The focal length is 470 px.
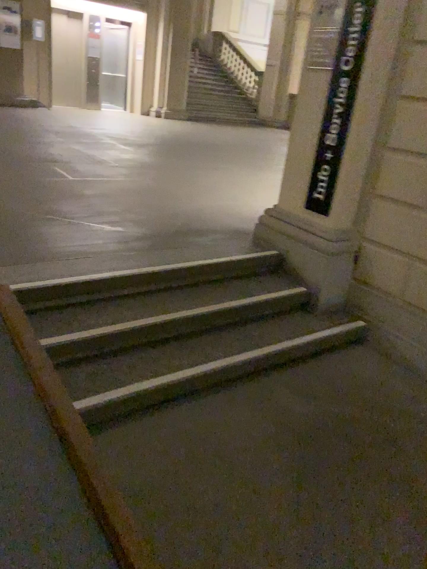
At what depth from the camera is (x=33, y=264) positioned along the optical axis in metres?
2.55

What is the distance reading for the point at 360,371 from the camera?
273cm

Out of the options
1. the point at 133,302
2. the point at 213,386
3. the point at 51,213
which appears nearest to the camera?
the point at 213,386

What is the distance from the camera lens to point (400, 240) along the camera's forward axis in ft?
9.10

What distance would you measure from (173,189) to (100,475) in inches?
141

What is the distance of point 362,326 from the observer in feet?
9.91

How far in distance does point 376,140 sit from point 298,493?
203 centimetres

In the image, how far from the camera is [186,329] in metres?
2.60

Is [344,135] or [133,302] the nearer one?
[133,302]

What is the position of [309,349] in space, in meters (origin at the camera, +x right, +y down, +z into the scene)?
(0.57, 0.42, 2.77)

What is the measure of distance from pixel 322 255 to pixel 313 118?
2.87 feet

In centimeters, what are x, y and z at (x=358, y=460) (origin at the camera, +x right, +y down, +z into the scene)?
(63, 79, 205)

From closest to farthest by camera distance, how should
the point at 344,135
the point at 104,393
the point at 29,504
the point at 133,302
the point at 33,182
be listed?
the point at 29,504, the point at 104,393, the point at 133,302, the point at 344,135, the point at 33,182

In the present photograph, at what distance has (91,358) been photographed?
224 cm

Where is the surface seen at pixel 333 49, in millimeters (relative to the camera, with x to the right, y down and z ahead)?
(716, -1358, 2793)

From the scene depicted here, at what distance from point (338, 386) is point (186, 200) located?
236cm

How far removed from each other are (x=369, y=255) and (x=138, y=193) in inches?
88.6

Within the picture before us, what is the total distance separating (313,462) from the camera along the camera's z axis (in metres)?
2.01

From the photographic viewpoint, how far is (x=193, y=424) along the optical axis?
2.14 m

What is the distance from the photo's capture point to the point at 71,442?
4.77 ft

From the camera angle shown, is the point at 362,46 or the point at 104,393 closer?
the point at 104,393

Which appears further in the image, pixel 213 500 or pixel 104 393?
pixel 104 393

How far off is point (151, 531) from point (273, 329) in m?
1.43
